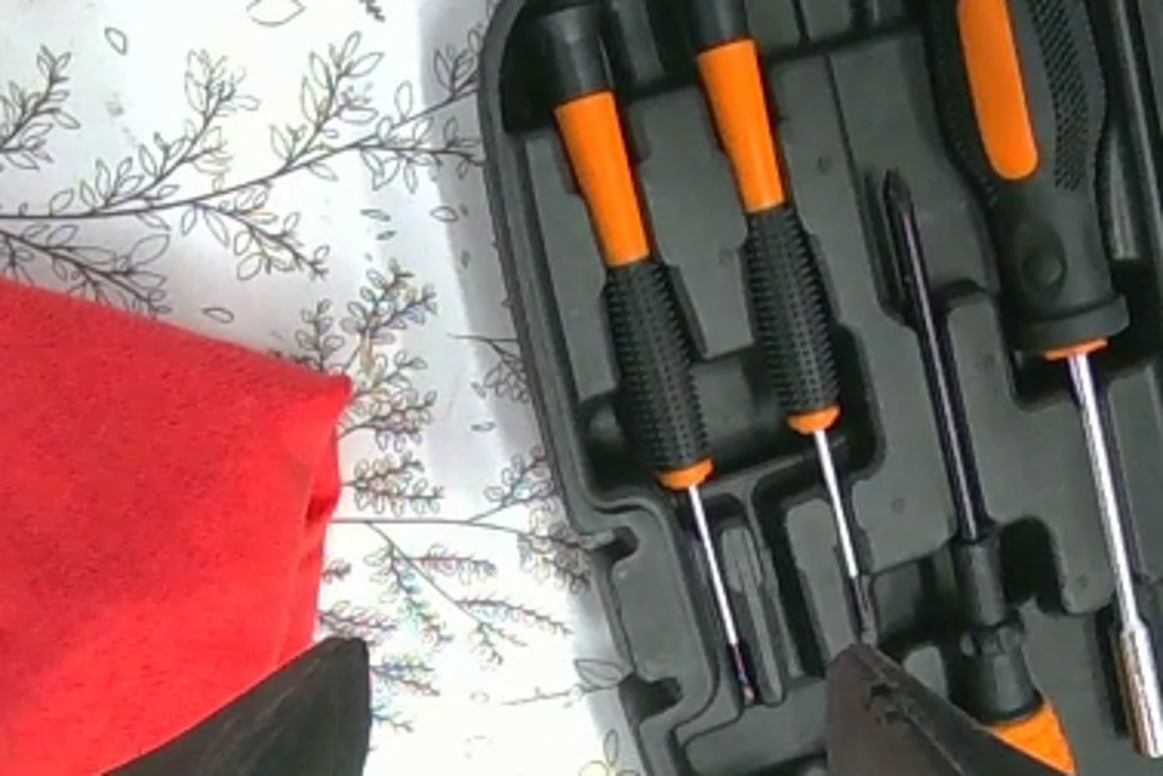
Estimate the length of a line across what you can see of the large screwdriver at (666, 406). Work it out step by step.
Real size ≈ 13.6 cm
Edge pixels: (569, 6), (732, 676)
Size in pixels = √((732 − 569)² + (676 − 6)²) = 690 px
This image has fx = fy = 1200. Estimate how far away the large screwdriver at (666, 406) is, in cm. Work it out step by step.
Distance from the camera = focal length × real size ÷ size in pixels = 1200 × 13.6 ÷ 690 = 23.7 cm
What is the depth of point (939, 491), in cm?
25.8
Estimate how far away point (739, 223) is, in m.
0.237
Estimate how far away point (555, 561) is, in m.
0.265
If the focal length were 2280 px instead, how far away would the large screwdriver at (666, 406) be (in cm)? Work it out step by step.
Distance from the camera = focal length × real size ÷ size in pixels = 2280 × 13.6 ÷ 690 = 44.9 cm
